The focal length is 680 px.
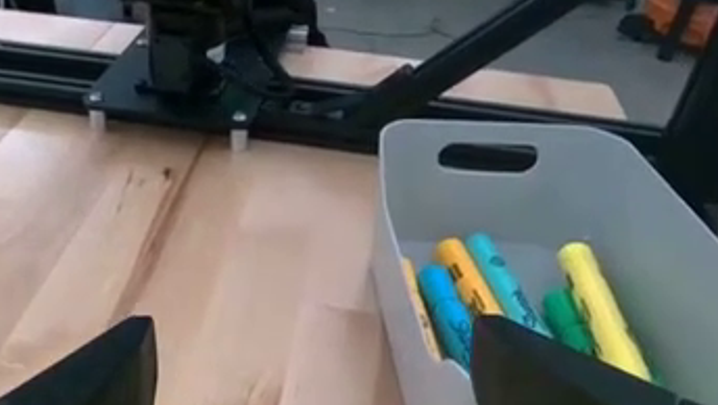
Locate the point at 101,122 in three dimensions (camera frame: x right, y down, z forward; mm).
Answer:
(-190, -60, 478)

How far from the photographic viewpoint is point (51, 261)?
36.1 centimetres

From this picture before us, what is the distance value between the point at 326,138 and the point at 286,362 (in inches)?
8.47

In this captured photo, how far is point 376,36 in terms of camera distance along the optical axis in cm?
298.1

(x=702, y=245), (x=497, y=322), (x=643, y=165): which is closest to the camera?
(x=497, y=322)

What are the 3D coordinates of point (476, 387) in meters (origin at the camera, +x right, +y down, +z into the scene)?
(0.018, 0.029, 0.107)

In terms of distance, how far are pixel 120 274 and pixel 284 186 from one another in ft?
0.446

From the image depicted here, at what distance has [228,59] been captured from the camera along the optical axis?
54.1 cm

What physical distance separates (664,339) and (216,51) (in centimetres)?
33.8

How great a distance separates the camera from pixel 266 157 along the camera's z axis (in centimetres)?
48.5

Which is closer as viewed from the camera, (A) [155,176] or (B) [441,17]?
(A) [155,176]

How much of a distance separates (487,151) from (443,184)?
0.049 meters

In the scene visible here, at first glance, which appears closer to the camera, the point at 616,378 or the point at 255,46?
the point at 616,378

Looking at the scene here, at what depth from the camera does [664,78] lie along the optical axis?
295.3cm

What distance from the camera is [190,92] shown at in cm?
48.5

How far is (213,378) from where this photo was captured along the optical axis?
1.032 feet

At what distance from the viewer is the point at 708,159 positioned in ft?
1.575

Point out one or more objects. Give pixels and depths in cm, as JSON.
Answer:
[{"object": "tray", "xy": [587, 322], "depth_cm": 34.9}]
